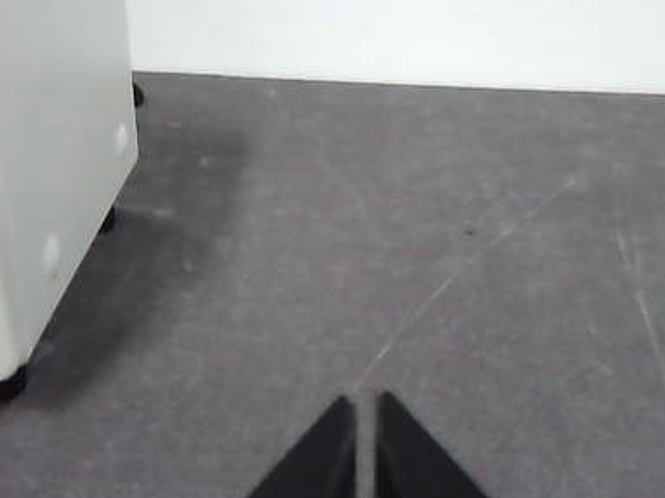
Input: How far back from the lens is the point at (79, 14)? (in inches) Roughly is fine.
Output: around 13 inches
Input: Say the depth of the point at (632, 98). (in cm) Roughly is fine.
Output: around 72 centimeters
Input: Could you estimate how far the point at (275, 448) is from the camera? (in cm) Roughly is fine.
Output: around 31 centimeters
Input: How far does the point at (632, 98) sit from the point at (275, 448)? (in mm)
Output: around 554 millimeters
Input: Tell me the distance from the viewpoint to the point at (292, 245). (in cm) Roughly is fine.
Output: around 45 centimeters
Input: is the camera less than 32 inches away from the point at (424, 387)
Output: yes
